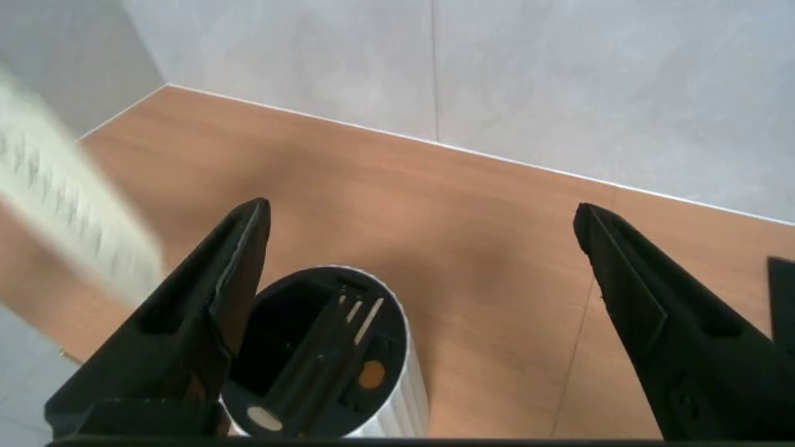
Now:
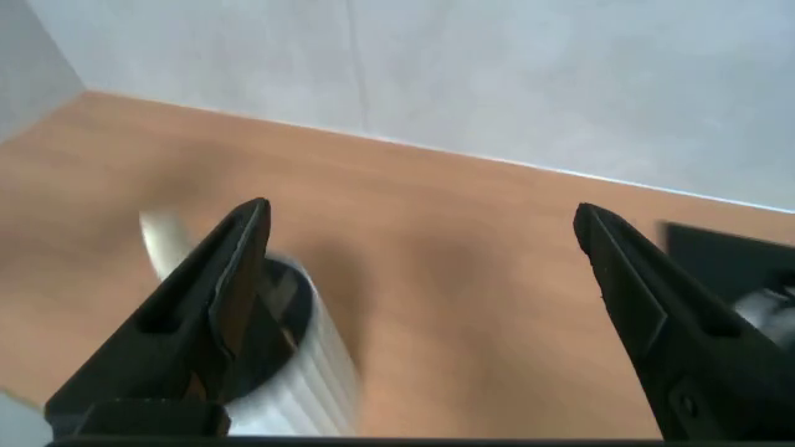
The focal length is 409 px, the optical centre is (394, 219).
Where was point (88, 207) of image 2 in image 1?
[171, 202]
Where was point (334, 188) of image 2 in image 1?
[404, 196]
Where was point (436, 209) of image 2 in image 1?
[510, 225]
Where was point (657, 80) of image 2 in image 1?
[778, 99]
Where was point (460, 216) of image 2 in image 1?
[535, 234]
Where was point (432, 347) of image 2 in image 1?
[505, 372]
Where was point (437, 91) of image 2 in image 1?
[518, 102]
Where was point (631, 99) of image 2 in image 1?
[742, 120]
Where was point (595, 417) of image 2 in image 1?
out of view
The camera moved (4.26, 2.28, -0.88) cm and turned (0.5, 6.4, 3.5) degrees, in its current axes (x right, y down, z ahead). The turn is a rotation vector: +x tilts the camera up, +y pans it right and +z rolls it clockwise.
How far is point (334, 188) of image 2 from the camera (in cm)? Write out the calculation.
Match in image 1: (404, 196)
Lens distortion: small
Without the rotation = (404, 196) rotated by (-0.5, -6.4, -3.5) degrees = (357, 200)
Parallax in x = 357 - 334 = 23 px
Pixels from centre = 357 - 394 = -37 px
Depth = (focal length * move right - pixels from centre * move ahead) / parallax = (409 * 4.26 - (-37) * (-0.88)) / 23 = (1742.34 - 32.56) / 23 = 1709.78 / 23 = 74.3 cm
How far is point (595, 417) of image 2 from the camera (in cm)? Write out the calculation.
Match in image 1: out of view, so can't triangulate
Depth ~ 44.3 cm
